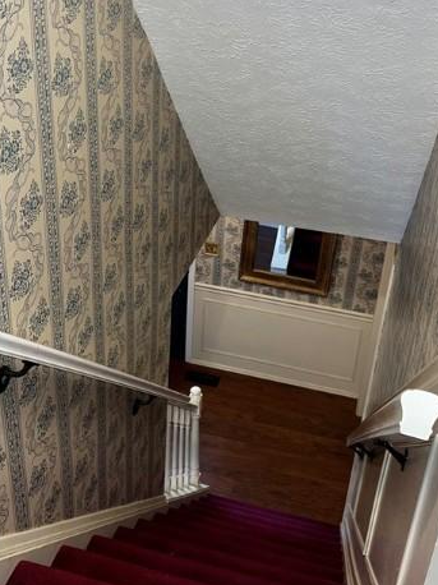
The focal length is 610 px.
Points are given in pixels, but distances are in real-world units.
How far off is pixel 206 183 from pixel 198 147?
0.41 meters

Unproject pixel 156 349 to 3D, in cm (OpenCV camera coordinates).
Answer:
(-32, 28, 313)

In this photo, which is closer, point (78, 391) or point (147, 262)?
point (78, 391)

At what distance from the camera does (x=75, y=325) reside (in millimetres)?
2085

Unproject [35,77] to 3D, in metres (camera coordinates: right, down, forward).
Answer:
(-0.46, -0.54, 1.49)

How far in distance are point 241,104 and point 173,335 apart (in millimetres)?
4069

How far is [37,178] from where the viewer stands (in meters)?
1.60

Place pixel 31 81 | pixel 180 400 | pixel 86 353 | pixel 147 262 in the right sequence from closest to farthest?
pixel 31 81, pixel 86 353, pixel 147 262, pixel 180 400

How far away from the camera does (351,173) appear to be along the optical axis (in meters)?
2.80

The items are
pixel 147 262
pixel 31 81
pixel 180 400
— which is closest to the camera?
pixel 31 81

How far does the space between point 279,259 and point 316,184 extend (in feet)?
8.86

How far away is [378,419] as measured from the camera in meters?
2.27

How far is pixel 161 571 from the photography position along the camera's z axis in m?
2.32

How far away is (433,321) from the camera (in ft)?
6.21

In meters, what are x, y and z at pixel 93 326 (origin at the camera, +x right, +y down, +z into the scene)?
(-0.46, 0.12, 2.26)

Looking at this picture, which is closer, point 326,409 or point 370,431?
point 370,431

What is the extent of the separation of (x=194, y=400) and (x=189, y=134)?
1692mm

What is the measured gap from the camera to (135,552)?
2450 millimetres

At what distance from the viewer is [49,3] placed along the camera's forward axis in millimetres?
1481

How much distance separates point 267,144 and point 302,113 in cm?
36

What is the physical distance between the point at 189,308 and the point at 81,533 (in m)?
3.71

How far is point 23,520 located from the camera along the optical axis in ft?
6.33
